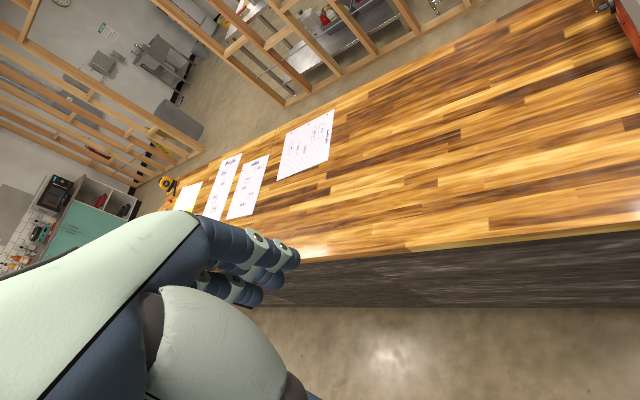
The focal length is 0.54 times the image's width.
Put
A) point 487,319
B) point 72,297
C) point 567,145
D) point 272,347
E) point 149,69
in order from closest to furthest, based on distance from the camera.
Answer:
point 72,297 < point 272,347 < point 567,145 < point 487,319 < point 149,69

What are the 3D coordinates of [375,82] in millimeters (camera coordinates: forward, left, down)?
(1287, -204, -431)

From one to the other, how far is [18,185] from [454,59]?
242.68 inches

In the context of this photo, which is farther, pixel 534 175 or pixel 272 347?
pixel 534 175

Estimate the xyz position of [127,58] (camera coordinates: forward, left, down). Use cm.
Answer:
(657.6, 360.6, -265.1)

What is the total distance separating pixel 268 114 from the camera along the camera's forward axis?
3942 millimetres

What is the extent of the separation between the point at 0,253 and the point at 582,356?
6300 millimetres

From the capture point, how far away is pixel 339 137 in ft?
4.221

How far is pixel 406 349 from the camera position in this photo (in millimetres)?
1722

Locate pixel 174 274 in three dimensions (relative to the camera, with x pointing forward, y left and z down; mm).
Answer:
(88, 36, 19)

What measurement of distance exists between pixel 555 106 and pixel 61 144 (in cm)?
662.1

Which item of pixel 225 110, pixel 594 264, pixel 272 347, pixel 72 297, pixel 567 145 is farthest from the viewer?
pixel 225 110

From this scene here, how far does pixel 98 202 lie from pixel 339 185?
17.860 feet

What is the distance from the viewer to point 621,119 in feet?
2.265

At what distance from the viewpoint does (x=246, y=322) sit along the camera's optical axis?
83 mm

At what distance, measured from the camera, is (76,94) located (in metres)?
4.059

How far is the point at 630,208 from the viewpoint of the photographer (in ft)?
2.030

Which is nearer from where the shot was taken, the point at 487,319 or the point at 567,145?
the point at 567,145

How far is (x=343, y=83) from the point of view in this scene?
3176 mm

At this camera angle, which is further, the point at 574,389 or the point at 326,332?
the point at 326,332

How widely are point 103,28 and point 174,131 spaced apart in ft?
11.694

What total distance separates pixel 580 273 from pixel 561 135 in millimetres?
511

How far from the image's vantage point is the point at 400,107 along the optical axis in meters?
1.137
